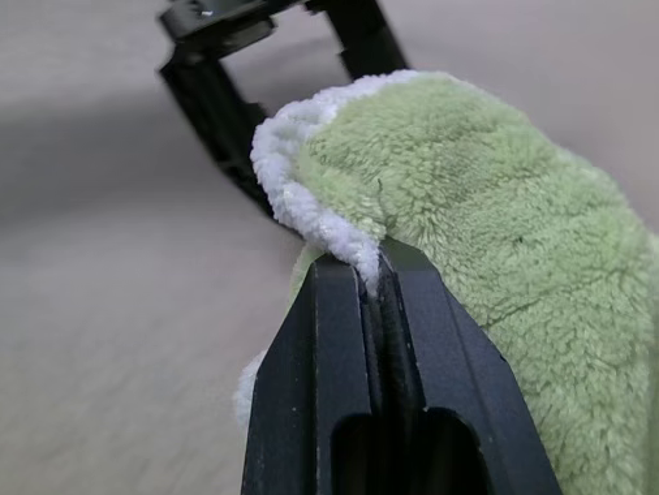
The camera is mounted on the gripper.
Q: Am I right that the spot at 13,60 is closer to the camera than the spot at 630,418, or not?
A: no
Q: Am I right that the spot at 323,215 is closer to the camera than the spot at 129,274, or not?
A: yes
Q: Am I right that the spot at 410,113 is closer to the camera than the spot at 100,343, or not?
A: yes
